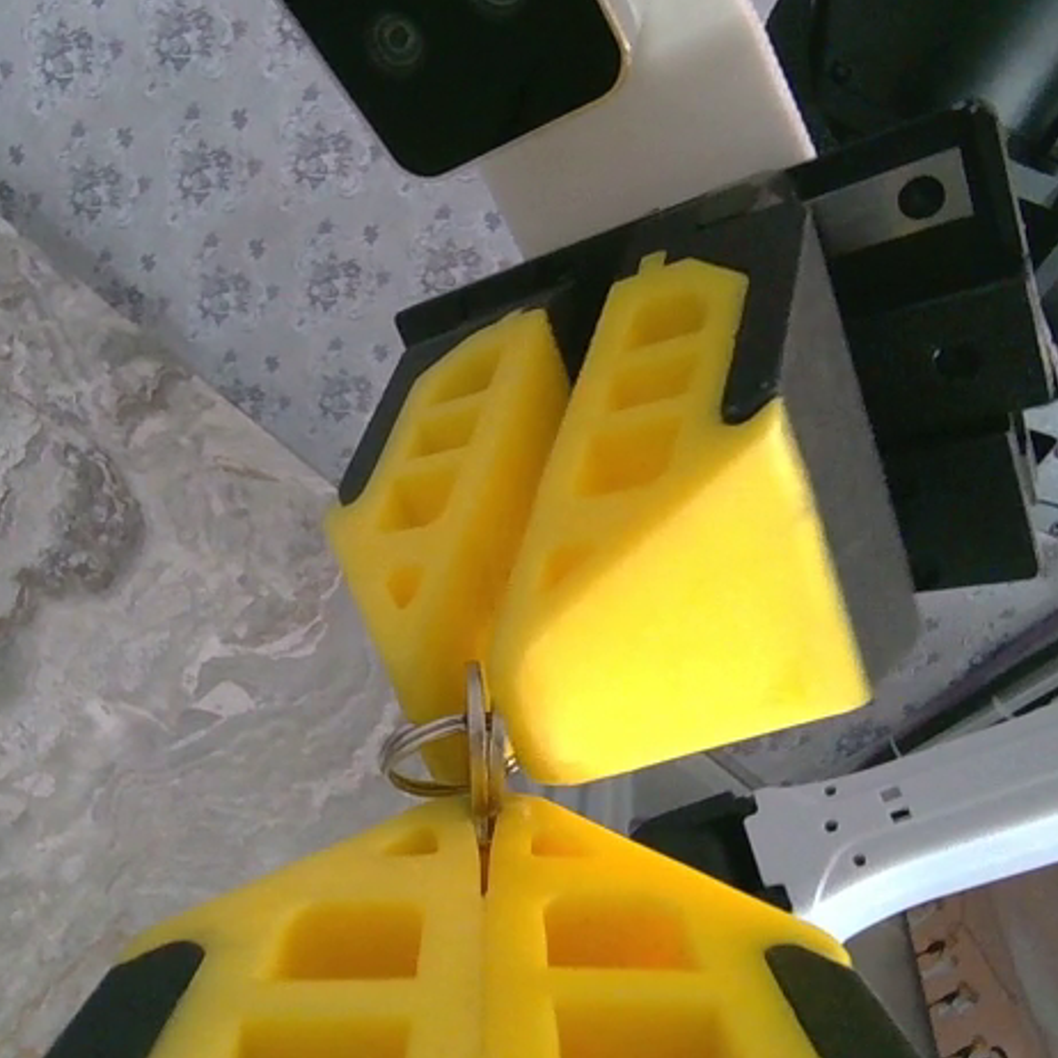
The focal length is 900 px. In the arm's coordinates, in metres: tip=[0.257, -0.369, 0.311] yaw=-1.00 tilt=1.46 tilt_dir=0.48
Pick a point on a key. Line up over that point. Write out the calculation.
Key: at (477, 770)
Spot straight below the gripper: (481, 852)
Gap right in the picture ≈ -0.009 m
Gap up in the picture ≈ -0.001 m
Picture right, in the arm's axes = (cos(yaw), sin(yaw)) = (cos(-1.00), sin(-1.00)) = (0.540, -0.841)
Picture up, in the arm's axes = (-sin(yaw), cos(yaw)) = (0.841, 0.540)
Move = gap right · picture right + gap up · picture up = -0.009 · (0.540, -0.841) + (-0.001) · (0.841, 0.540) = (-0.006, 0.007) m
Goal = tip + move = (0.257, -0.369) + (-0.006, 0.007) = (0.251, -0.362) m
Length of the move = √((-0.006)² + 0.007²) = 0.009 m
Already lined up (within 0.02 m)? 0.009 < 0.02, so yes
